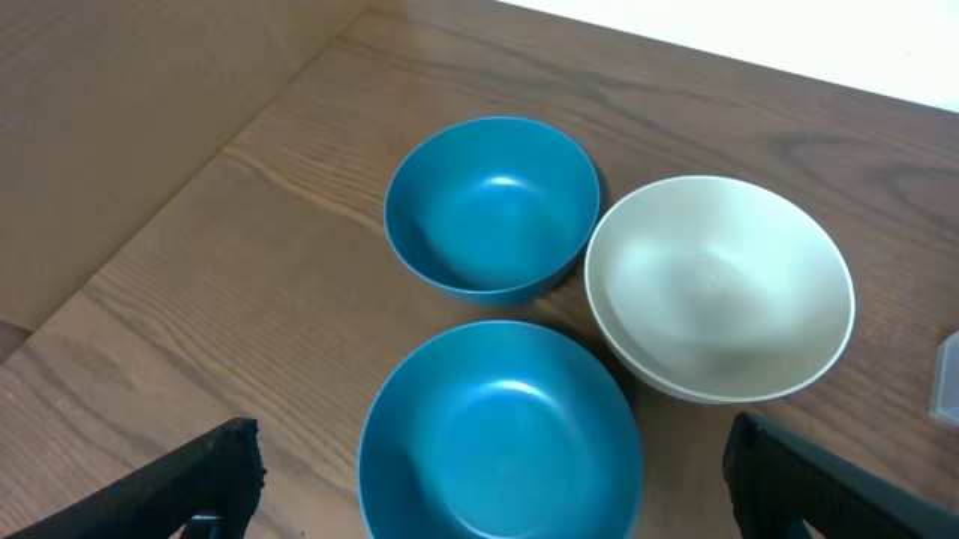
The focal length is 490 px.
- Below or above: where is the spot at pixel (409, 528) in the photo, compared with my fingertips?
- Below.
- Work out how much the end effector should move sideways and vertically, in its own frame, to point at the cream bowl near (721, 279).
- 7.5 inches to the right, 4.1 inches down.
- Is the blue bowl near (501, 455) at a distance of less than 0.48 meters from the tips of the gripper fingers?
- Yes
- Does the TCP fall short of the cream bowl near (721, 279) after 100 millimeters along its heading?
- Yes
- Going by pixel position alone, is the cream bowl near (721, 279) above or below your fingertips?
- Above.
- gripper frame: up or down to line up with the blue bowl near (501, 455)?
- Down.
